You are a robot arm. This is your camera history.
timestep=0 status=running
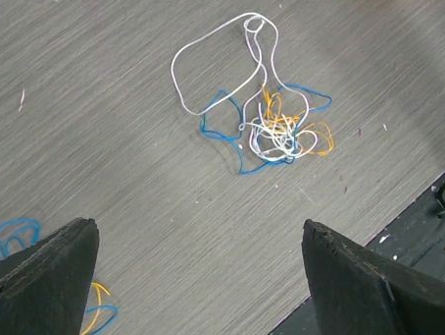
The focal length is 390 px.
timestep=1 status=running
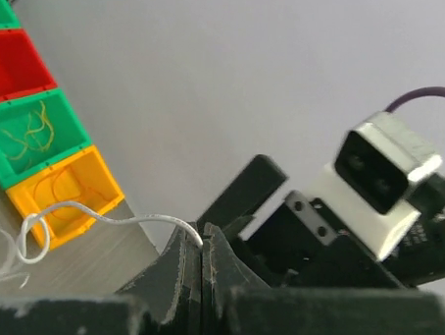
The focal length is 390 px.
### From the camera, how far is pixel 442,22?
About 621 mm

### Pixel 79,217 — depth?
About 716 mm

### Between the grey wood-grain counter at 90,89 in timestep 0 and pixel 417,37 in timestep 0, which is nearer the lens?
The grey wood-grain counter at 90,89 in timestep 0

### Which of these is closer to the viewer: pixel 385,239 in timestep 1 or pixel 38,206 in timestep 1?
Pixel 385,239 in timestep 1

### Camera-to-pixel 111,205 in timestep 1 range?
About 716 mm

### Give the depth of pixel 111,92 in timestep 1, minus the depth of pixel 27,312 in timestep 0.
757 mm

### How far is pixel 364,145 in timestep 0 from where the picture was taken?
About 477 mm

